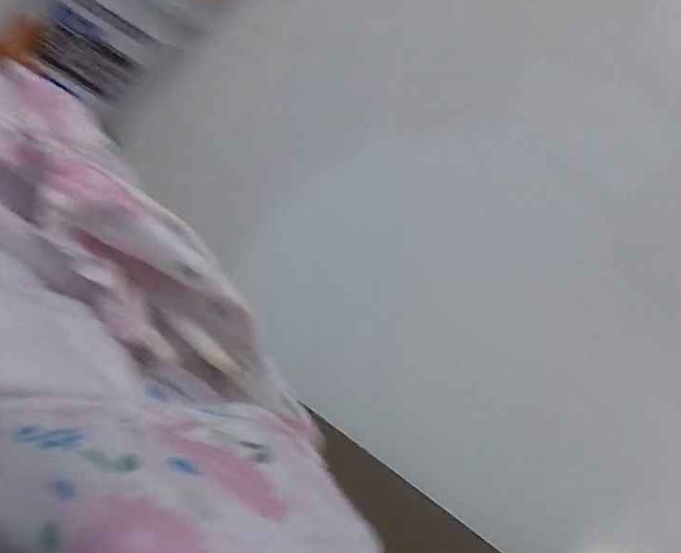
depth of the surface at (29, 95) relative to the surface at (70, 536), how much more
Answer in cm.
Around 10.9 cm
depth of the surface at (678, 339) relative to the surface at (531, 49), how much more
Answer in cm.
Around 5.5 cm
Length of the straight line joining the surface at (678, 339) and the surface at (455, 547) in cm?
Around 16.7 cm
